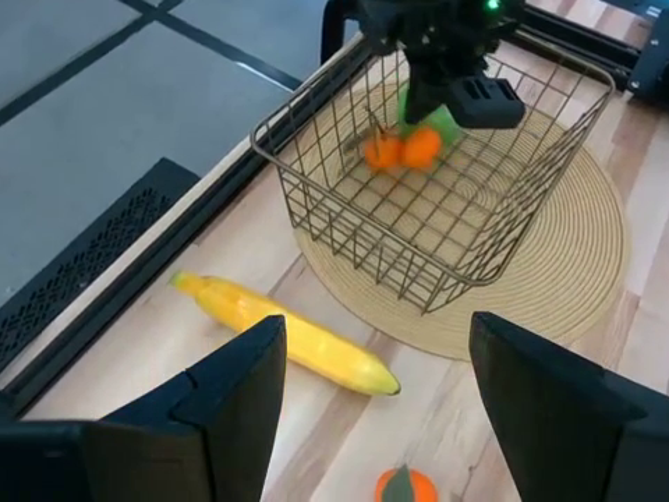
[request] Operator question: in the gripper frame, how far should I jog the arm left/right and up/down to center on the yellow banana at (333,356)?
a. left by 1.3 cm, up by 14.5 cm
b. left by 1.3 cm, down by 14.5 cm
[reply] b.
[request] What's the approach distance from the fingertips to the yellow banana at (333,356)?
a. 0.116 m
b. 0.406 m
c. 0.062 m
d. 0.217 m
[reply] d.
